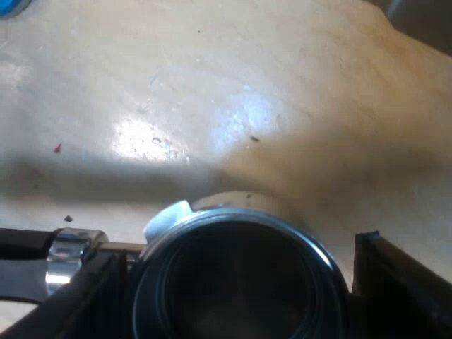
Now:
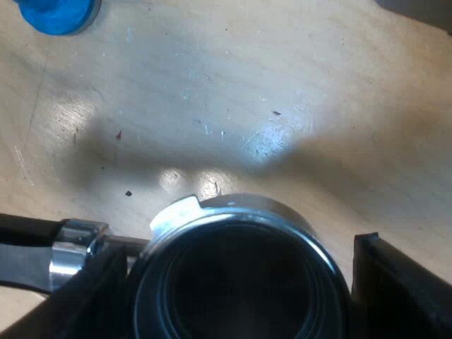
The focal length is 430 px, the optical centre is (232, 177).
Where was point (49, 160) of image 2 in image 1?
out of view
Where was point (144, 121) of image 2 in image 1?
[91, 134]
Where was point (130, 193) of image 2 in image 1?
[70, 219]
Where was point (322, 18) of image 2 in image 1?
[318, 30]
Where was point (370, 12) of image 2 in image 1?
[377, 29]
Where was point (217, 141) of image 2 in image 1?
[182, 167]
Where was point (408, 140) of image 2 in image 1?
[407, 185]
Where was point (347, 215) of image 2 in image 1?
hidden
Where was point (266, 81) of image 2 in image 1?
[245, 100]
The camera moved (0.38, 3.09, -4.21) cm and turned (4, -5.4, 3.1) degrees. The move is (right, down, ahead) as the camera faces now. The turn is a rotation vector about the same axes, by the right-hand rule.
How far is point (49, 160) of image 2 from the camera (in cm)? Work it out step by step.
Same point in image 1: out of view, so can't triangulate
Depth by eye ≈ 27.8 cm
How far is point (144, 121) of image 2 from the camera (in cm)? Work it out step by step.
Same point in image 1: (91, 134)
Lens distortion: small
With the camera's turn undone = (91, 134) rotated by (-4, 5.4, -3.1) degrees = (134, 171)
Shift in y = 171 - 121 = 50 px
Pixels from centre = 171 - 177 = -6 px
Depth = (focal length · move down - pixels from centre · move ahead) / shift = (430 · 3.09 - (-6) · (-4.21)) / 50 = (1328.7 - 25.26) / 50 = 1303.44 / 50 = 26.1 cm
